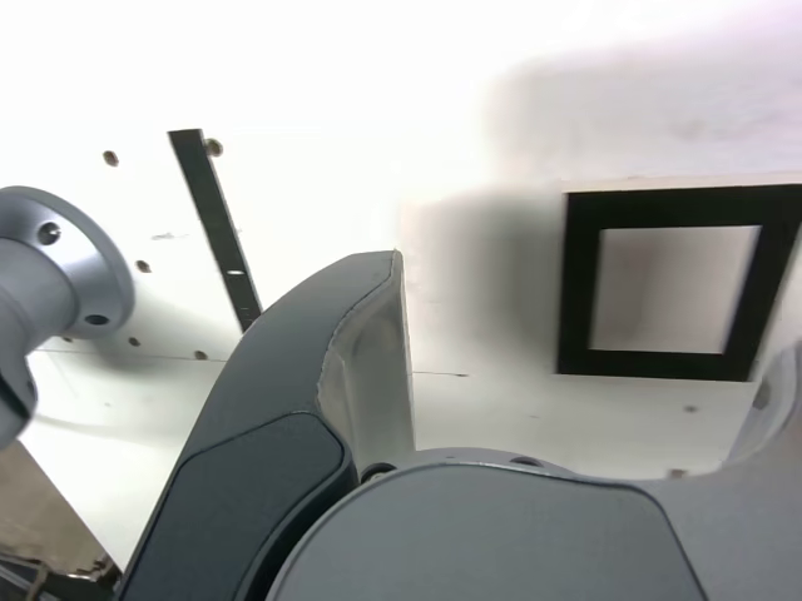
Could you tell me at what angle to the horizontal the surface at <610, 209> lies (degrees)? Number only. 1
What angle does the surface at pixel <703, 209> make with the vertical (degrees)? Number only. 90
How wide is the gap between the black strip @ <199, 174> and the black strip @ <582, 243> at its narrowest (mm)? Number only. 172
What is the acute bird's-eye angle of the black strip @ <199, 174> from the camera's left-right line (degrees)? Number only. 82
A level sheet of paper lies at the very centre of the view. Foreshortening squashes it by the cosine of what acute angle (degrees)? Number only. 36
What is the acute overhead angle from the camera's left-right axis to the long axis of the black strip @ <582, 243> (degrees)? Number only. 82
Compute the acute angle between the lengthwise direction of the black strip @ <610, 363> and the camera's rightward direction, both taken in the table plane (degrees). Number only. 7
